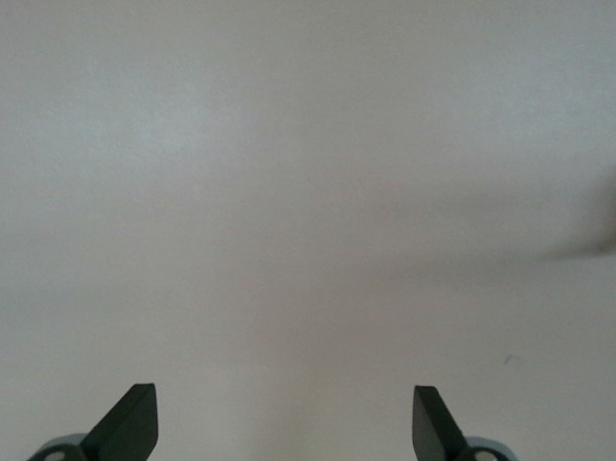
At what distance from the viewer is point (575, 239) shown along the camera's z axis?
58.3cm

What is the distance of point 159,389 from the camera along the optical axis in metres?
0.63

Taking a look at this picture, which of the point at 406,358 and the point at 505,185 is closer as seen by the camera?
the point at 505,185

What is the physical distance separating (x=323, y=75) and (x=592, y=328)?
512mm

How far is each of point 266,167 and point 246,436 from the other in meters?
0.40

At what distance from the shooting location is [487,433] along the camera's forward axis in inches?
24.98

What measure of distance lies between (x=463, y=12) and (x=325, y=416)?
0.58 m

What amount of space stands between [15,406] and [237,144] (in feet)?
1.70

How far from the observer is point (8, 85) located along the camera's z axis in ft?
1.85

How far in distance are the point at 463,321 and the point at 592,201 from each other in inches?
9.21

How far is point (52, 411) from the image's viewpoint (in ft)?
2.11

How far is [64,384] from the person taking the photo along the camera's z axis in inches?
24.98

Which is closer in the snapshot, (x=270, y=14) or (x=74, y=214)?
(x=270, y=14)

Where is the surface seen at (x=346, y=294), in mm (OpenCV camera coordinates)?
(53, 89, 602)

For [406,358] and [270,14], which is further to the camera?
[406,358]

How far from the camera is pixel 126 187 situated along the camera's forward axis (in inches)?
22.95

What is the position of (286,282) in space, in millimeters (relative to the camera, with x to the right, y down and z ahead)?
(-29, 72, 601)

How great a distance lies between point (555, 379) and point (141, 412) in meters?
0.66

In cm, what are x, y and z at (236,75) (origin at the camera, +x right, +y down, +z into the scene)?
(-9.0, -19.5, 55.6)

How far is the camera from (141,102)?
0.56 metres

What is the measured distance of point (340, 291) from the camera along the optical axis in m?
0.60
